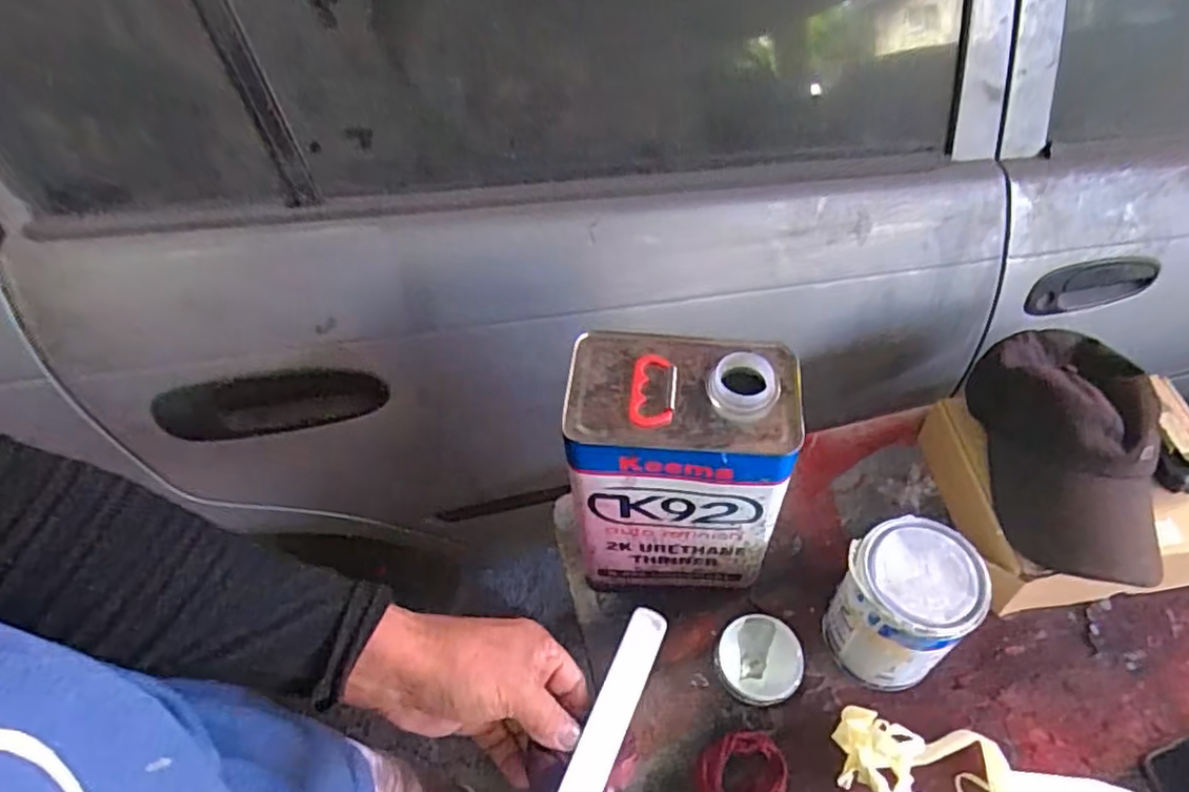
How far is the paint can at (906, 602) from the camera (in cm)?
60.2
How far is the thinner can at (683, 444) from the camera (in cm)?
59.4
